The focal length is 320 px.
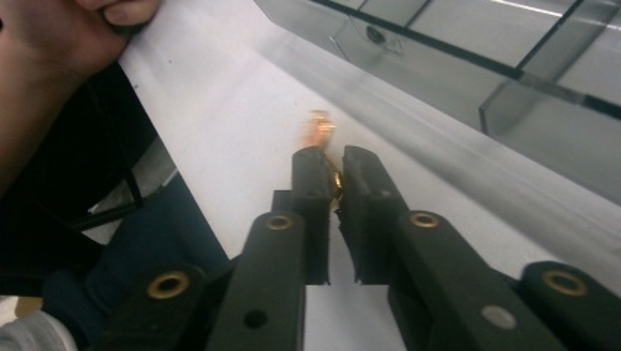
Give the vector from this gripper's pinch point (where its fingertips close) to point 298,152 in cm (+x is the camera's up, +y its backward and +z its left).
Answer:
(1.6, 0.7, 1.3)

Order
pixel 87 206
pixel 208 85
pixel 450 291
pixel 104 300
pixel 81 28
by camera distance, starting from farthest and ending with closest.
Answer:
1. pixel 87 206
2. pixel 104 300
3. pixel 81 28
4. pixel 208 85
5. pixel 450 291

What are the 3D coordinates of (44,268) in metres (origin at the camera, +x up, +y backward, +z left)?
(-0.112, -0.384, 0.322)

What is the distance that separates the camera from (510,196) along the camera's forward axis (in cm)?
9.0

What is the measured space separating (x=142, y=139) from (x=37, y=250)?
1.027 meters

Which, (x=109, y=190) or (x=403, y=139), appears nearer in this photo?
(x=403, y=139)

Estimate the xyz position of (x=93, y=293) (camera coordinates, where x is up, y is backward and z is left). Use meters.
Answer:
(-0.114, -0.307, 0.210)

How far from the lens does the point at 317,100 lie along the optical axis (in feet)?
0.460

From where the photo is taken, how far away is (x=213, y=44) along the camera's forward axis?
204 millimetres

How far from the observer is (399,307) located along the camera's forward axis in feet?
0.233

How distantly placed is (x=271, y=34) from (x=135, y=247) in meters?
0.249

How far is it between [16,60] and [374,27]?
0.289 meters

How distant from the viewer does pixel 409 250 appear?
6.5cm

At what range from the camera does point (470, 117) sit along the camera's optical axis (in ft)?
0.318

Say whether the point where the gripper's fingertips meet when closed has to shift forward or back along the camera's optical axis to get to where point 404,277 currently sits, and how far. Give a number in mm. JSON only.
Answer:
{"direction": "back", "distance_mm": 43}

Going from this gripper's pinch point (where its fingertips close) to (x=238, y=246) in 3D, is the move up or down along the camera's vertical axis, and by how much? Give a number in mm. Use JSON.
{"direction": "down", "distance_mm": 21}

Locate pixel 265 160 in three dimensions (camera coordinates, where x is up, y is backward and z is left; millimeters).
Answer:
(7, -143, 19)

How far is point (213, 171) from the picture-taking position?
0.158 meters

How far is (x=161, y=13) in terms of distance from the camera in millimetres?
266

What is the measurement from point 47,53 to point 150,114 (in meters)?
0.110

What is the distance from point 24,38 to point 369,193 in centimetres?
28.7

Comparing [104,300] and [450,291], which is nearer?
[450,291]

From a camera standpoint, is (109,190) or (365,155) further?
(109,190)

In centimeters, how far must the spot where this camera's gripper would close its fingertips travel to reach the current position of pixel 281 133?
4.7

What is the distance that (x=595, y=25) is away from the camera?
94 mm

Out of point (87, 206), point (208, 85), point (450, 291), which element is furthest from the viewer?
point (87, 206)

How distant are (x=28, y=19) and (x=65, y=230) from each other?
0.270 metres
